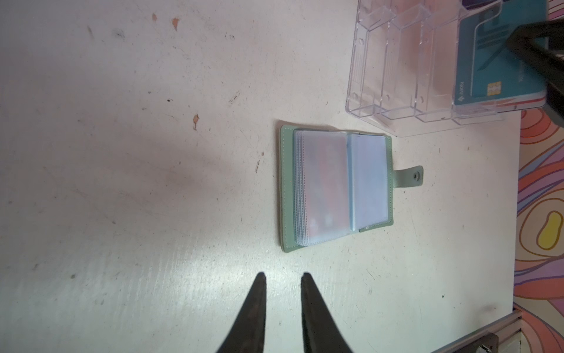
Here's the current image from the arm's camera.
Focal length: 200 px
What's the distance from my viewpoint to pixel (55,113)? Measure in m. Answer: Its depth is about 0.110 metres.
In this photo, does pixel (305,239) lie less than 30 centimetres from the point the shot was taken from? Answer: Yes
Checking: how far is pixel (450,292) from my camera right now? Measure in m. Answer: The camera is 0.332 metres from pixel (450,292).
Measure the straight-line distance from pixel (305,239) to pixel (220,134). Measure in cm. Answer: Somewhere around 11.0 centimetres.
